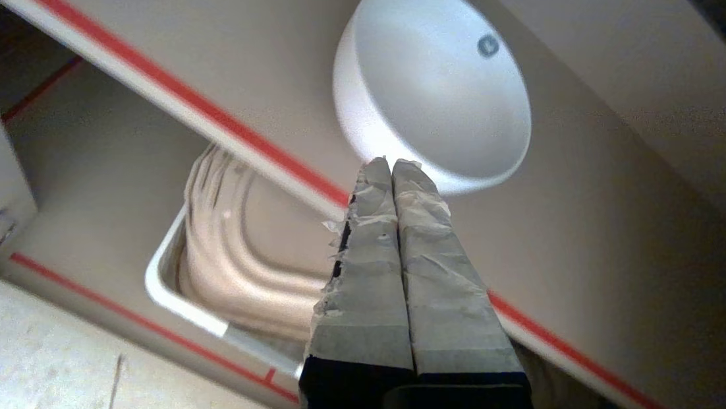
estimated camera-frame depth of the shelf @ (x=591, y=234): 360mm.
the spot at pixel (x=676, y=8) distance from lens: 347mm.
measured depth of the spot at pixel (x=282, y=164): 231mm.
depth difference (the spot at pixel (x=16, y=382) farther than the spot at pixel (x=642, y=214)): 103mm.
